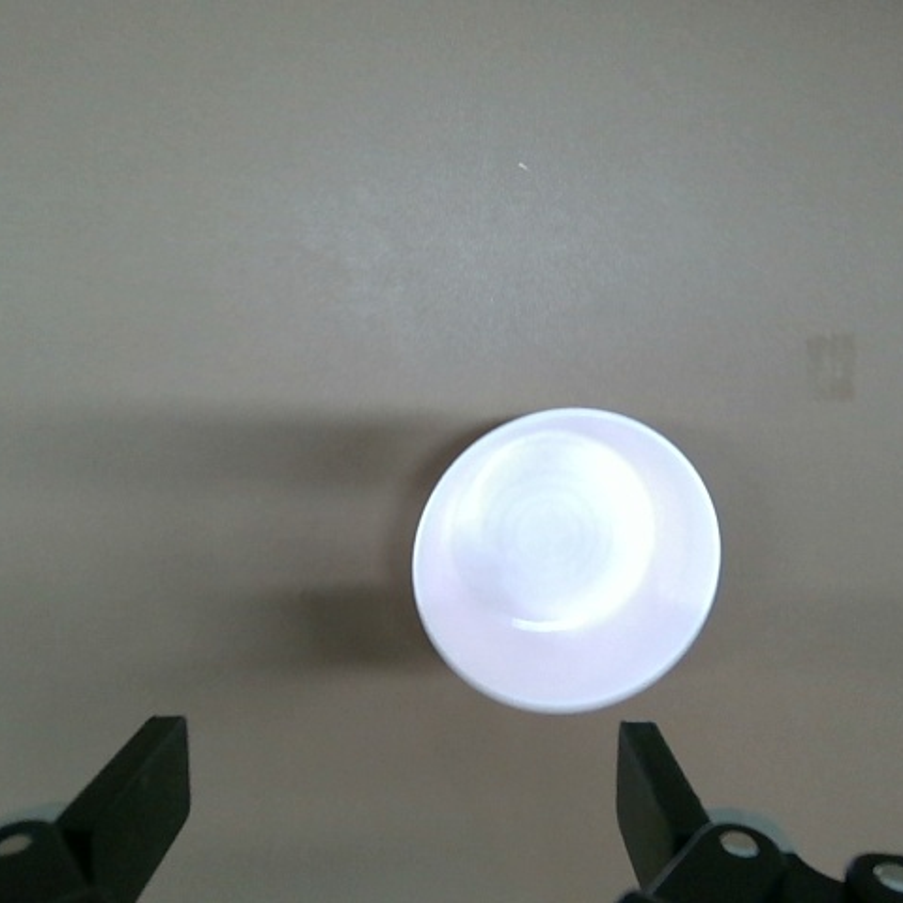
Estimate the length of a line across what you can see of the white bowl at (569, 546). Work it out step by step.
True size ≈ 12.6 cm
Opposite edges: (412, 560), (719, 560)
Size in the image = 719 - 412 = 307 px
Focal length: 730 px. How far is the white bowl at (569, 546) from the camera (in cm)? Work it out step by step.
Depth = focal length × true size / size in the image = 730 × 12.6 / 307 = 30.0 cm
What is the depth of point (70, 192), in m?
0.284
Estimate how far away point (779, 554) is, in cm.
32.9
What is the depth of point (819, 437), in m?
0.321
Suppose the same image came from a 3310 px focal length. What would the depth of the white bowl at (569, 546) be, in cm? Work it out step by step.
Depth = focal length × true size / size in the image = 3310 × 12.6 / 307 = 135.9 cm
